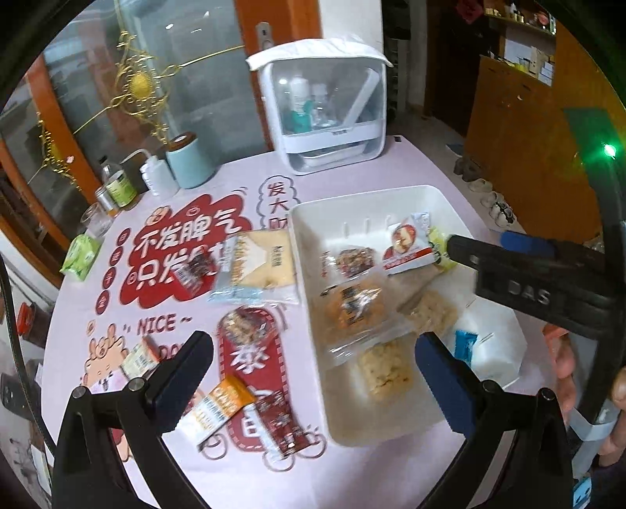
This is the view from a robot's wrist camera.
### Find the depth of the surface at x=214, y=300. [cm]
approximately 33.7 cm

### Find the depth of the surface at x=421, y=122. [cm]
approximately 227.2 cm

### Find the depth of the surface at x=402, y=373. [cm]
approximately 25.3 cm

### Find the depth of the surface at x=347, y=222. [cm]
approximately 38.6 cm

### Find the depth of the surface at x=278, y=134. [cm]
approximately 44.2 cm

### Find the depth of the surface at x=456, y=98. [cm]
approximately 188.7 cm

